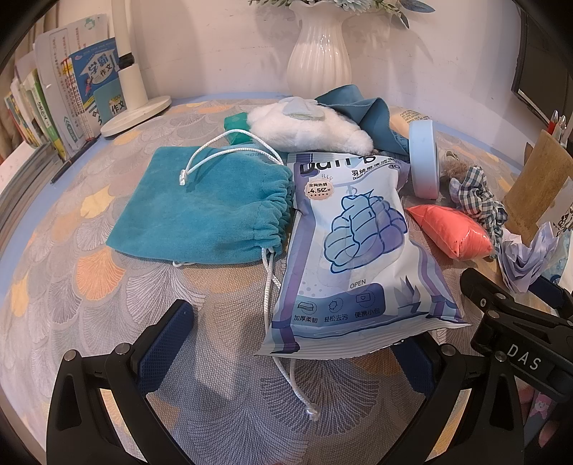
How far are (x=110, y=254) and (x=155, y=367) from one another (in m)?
0.099

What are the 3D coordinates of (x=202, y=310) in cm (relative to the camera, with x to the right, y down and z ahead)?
(-4.0, 3.5, 9.9)

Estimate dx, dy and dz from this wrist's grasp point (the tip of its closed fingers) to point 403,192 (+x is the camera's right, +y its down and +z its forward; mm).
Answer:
(88, -69, 15)

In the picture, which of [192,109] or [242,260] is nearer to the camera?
[242,260]

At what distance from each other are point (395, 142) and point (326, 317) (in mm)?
108

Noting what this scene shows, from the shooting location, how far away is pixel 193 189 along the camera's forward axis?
4.89 inches

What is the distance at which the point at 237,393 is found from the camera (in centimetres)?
7.6

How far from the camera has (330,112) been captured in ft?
0.370

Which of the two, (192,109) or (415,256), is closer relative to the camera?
(415,256)

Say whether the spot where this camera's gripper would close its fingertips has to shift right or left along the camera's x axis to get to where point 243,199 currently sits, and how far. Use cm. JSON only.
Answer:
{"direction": "left", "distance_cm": 2.2}

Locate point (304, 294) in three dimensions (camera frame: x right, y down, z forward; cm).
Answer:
(0.8, 2.2, 8.6)

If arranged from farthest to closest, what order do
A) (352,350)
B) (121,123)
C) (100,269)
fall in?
(121,123), (100,269), (352,350)

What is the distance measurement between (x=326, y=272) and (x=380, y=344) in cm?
3.6

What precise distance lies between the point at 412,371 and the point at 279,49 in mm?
415

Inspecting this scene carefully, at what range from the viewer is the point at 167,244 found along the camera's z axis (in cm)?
11.0

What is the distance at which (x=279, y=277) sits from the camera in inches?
4.26

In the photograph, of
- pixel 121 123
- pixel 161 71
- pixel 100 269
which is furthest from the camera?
pixel 161 71

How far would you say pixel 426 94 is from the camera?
10.12 inches

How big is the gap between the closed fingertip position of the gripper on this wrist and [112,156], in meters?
0.271

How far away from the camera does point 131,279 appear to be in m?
0.107

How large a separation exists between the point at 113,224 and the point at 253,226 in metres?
0.120

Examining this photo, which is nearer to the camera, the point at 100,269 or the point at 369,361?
the point at 369,361

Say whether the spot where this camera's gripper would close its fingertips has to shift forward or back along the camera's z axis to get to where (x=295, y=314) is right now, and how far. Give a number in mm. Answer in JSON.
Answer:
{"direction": "back", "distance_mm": 49}

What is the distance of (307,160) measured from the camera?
117 mm

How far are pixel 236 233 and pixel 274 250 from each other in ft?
0.069

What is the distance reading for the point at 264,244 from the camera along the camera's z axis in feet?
0.353

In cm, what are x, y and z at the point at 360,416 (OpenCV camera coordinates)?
(3.3, 7.7, 6.9)
